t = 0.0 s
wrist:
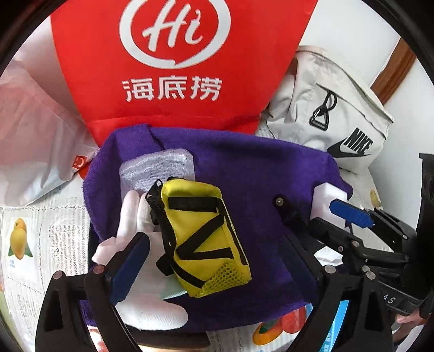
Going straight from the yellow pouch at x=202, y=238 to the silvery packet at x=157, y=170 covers 0.091 m.
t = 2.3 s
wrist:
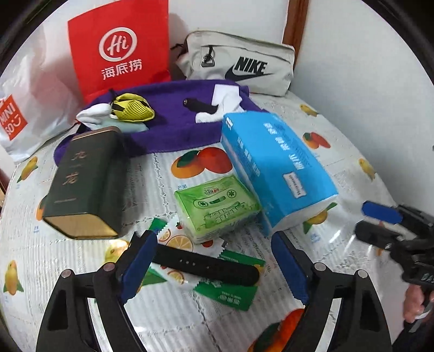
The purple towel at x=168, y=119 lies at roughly 0.279 m from the camera.
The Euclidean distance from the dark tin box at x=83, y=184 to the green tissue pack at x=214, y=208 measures 0.126 m.
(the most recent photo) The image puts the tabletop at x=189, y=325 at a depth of 0.112 m.
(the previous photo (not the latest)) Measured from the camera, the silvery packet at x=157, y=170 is 0.174 m away.
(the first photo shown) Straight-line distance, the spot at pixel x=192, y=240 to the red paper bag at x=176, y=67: 0.148 m.
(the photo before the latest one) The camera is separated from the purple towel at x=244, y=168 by 0.218 m.
